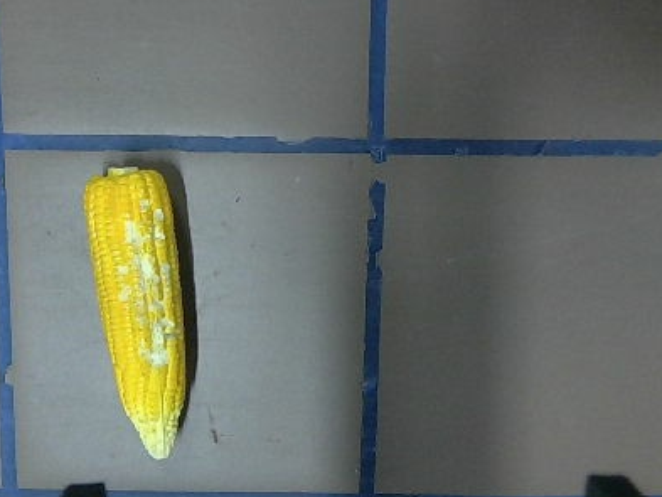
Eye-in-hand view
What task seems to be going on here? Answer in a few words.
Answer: Probably picking up the corn
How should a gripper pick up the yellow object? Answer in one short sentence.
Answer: Close the jaws across its narrow width near the middle and lift it gently.
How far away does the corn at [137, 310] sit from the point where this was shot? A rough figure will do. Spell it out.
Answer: Forty-seven centimetres.
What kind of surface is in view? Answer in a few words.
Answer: A flat grey-brown surface with blue tape lines
